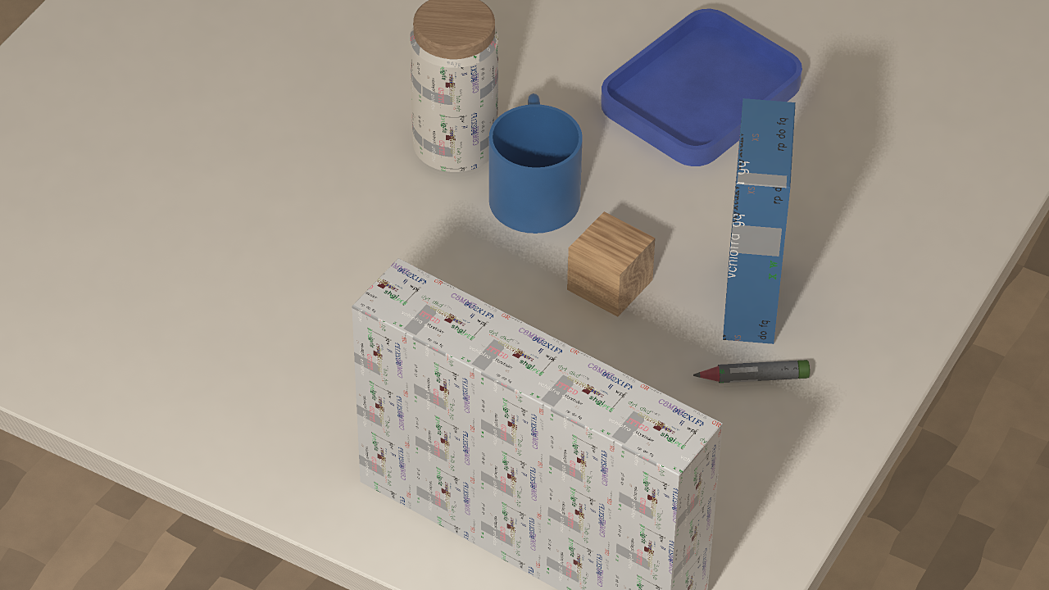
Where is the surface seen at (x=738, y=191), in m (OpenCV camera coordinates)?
(0.168, -0.081, 2.386)

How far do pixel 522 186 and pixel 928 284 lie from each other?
35.1 centimetres

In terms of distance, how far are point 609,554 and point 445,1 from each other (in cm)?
55.0

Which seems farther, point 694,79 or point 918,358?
point 694,79

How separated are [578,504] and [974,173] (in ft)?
1.946

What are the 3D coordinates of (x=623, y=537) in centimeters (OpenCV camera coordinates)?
(7.3, 17.8, 224.3)

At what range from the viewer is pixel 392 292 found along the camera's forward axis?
2266 millimetres

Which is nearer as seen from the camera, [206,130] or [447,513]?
[447,513]

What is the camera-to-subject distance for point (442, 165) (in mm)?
2633

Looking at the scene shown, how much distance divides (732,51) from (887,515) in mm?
918

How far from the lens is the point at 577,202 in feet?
8.545

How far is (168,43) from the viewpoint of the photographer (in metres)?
2.751

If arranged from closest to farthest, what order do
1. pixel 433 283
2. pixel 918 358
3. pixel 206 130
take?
pixel 433 283 < pixel 918 358 < pixel 206 130

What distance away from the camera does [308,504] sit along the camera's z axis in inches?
94.36

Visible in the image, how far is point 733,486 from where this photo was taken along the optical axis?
2413 millimetres

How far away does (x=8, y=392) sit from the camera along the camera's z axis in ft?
8.107

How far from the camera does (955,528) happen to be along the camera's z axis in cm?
348.9
